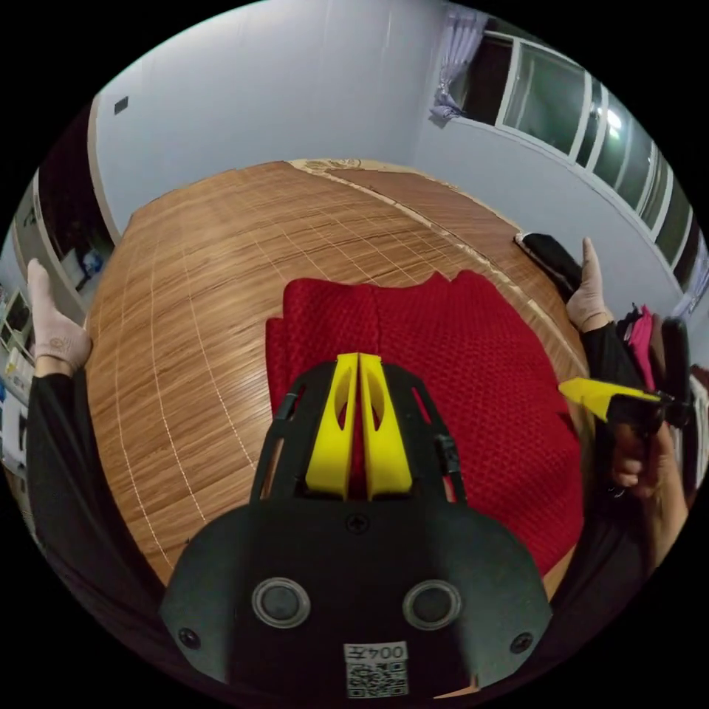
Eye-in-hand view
| the point at (252, 400) depth estimate | 0.191 meters |
| more distant of the point at (223, 461) / the point at (195, 289) | The point at (195, 289) |
| camera range to the point at (358, 257) | 0.334 meters |
| the point at (201, 457) camera range | 0.152 meters |
| the point at (212, 416) depth | 0.174 meters |
| the point at (238, 457) z distance from camera | 0.161 meters |
| measured distance the point at (201, 457) to the point at (358, 257) | 0.360 meters |
